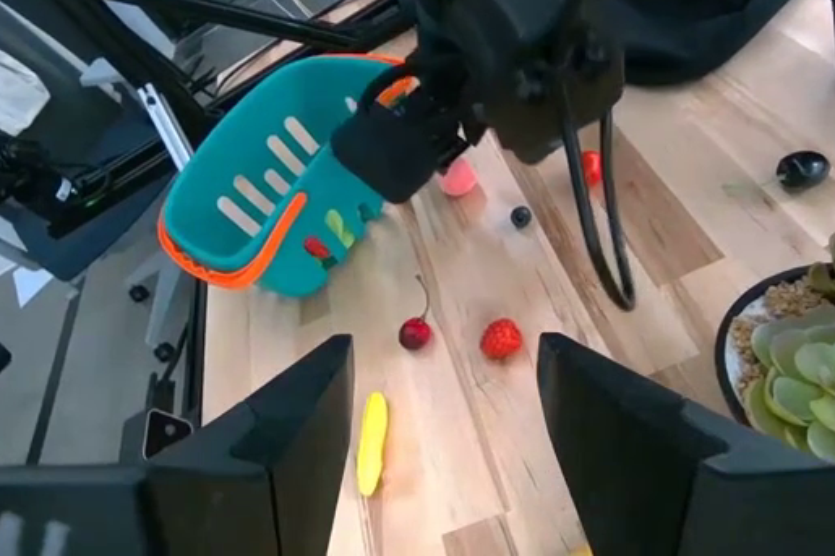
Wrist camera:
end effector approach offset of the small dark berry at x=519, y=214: 293mm
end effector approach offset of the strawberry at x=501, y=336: 205mm
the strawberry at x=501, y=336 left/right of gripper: Right
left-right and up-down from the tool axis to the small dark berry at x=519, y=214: 78mm right and 49mm down
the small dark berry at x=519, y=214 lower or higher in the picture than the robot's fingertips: Higher
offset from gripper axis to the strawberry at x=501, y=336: 53mm right and 106mm down
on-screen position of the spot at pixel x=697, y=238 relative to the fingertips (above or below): Above
